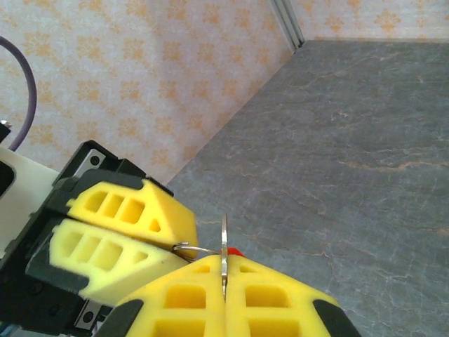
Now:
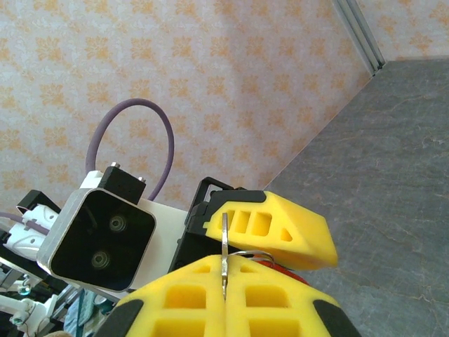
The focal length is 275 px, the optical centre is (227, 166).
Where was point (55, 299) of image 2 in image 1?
out of view
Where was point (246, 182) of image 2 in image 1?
[170, 157]
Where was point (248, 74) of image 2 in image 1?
[170, 40]
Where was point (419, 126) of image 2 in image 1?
[329, 100]
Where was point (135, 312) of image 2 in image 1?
on the gripper
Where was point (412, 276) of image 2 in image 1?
[316, 236]
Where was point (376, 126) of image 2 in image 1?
[294, 100]
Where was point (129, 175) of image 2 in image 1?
moved
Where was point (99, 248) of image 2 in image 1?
moved
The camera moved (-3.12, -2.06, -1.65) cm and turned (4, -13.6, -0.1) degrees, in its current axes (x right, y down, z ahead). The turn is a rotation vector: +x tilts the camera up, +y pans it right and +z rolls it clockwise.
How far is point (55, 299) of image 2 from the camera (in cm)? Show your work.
Match in image 1: out of view, so can't triangulate
Depth ≈ 124.6 cm
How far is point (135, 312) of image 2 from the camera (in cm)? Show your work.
Match in image 1: it moves with the camera, so can't triangulate
Depth ≈ 6.0 cm
